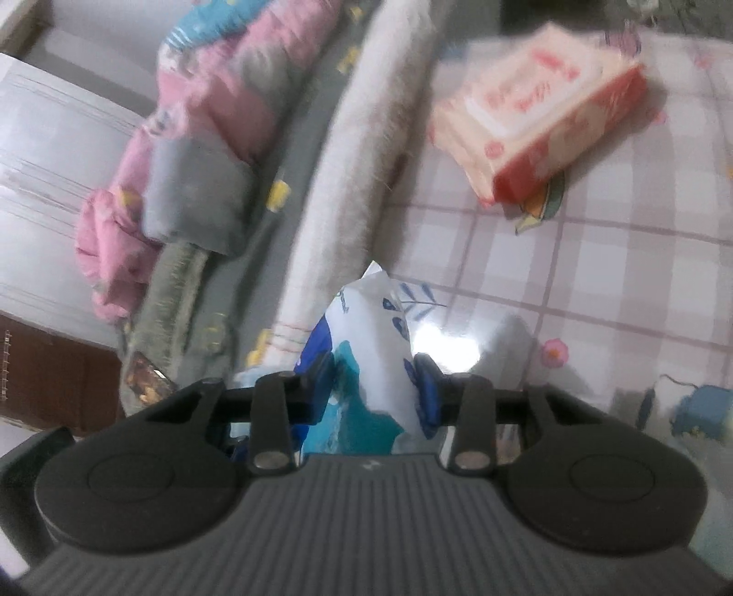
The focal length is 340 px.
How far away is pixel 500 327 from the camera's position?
0.245m

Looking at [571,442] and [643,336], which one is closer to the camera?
[571,442]

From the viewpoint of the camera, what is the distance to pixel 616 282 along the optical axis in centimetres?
19.3

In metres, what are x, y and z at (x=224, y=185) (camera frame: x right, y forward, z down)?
(-0.222, 0.471, -0.144)

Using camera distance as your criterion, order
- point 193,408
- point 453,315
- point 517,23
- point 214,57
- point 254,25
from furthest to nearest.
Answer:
point 214,57, point 254,25, point 517,23, point 453,315, point 193,408

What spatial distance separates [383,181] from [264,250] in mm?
191

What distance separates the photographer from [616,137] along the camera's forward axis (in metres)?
0.212

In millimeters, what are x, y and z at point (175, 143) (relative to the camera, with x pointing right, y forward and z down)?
(-300, 431, -210)

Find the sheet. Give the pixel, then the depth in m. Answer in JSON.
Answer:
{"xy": [618, 257], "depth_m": 0.196}

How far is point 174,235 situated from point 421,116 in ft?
1.269

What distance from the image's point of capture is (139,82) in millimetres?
2278

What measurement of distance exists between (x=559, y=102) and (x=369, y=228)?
201 millimetres

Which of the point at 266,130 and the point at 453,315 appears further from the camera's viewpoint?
the point at 266,130

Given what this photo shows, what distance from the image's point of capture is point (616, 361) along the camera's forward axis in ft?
0.584

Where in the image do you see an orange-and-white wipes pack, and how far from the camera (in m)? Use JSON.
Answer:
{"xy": [536, 119], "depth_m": 0.213}

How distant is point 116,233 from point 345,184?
887mm

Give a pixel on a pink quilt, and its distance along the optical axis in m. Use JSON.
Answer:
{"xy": [202, 129], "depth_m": 0.457}

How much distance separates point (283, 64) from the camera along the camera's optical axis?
547mm

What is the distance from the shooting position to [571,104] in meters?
0.196

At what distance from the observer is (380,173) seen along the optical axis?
32.3cm
